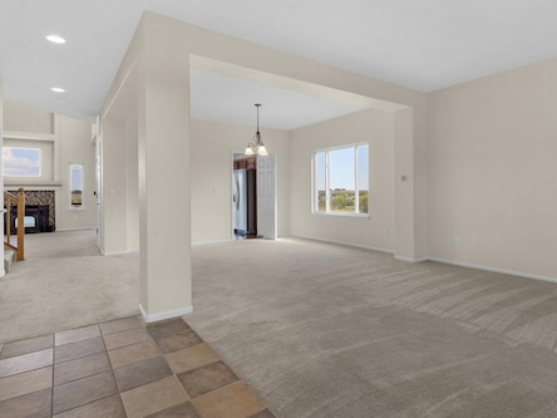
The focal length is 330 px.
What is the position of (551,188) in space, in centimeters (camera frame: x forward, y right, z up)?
(391, 339, 25)

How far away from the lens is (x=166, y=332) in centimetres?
282

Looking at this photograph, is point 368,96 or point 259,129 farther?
point 259,129

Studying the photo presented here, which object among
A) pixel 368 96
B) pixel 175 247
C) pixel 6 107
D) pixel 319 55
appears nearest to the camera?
pixel 175 247

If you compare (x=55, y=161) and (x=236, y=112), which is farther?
(x=55, y=161)

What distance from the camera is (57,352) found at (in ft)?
8.40

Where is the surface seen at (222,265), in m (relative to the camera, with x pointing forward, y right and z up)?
(5.25, -0.84, -0.86)

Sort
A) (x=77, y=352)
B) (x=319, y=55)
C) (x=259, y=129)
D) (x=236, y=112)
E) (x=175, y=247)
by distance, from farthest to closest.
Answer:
(x=259, y=129), (x=236, y=112), (x=319, y=55), (x=175, y=247), (x=77, y=352)

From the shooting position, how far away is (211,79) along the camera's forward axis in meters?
4.79

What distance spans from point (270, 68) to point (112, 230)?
4.45 m

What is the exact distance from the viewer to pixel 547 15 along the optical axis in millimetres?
2903

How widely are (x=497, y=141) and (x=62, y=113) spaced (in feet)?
26.0

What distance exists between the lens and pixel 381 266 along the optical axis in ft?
16.3

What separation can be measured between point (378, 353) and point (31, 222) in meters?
11.0

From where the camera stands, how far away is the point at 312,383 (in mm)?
1996

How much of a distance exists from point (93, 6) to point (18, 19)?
867 millimetres

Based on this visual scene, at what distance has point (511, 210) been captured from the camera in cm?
432

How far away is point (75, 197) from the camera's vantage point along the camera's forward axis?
10.6 metres

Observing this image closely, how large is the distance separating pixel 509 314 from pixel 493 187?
221 centimetres

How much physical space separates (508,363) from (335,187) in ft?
18.3

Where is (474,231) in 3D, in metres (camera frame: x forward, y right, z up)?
(4.77, 2.91, -0.33)

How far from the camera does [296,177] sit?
8.47 metres
